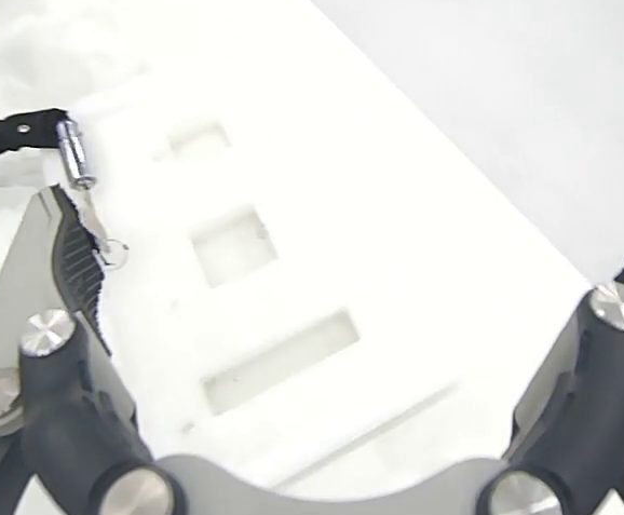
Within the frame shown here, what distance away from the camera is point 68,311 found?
0.090 meters

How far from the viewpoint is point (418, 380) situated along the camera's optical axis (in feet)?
1.076

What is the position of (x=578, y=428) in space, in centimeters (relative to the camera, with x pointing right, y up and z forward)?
(3.4, -2.2, 6.9)

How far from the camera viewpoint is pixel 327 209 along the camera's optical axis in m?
0.375

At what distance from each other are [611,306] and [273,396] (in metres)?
0.267

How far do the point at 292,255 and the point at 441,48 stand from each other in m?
1.114

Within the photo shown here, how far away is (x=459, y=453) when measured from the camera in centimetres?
33.9

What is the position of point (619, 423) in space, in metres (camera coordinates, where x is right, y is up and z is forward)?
(0.040, -0.022, 0.069)

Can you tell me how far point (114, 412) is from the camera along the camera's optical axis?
81 mm

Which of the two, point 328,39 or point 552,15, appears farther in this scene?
point 552,15

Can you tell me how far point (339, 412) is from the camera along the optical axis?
32.0 centimetres

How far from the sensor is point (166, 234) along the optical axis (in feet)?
1.194

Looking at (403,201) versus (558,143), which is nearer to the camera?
(403,201)

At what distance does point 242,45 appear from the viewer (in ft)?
1.501

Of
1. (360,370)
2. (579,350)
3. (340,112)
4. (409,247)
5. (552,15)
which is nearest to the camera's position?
(579,350)

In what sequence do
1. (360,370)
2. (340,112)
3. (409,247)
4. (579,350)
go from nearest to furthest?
(579,350), (360,370), (409,247), (340,112)

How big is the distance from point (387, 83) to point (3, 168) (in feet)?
1.061

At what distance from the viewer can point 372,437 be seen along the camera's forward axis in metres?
0.338

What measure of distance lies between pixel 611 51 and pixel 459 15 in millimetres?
437

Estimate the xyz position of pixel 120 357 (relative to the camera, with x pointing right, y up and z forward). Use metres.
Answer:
(-0.116, -0.058, 0.332)

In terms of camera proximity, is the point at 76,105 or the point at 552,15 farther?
the point at 552,15

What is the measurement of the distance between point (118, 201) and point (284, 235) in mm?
119

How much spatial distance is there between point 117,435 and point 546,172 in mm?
1196
